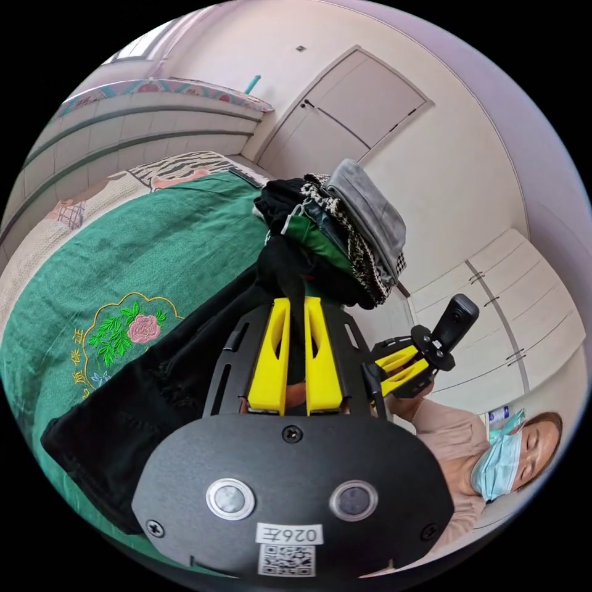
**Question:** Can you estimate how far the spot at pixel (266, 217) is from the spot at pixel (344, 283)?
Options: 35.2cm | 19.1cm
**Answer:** 35.2cm

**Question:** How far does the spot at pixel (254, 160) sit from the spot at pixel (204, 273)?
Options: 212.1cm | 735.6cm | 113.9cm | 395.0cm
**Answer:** 212.1cm

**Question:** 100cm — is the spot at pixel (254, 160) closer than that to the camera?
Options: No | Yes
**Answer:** No

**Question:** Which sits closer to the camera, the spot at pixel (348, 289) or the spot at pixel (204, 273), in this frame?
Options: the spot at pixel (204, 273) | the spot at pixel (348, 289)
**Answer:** the spot at pixel (204, 273)

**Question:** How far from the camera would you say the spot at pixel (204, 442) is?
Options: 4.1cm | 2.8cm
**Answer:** 4.1cm

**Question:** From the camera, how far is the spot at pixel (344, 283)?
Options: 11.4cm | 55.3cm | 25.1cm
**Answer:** 55.3cm

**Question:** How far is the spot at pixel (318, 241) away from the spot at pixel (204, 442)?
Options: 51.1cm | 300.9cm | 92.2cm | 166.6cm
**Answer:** 51.1cm

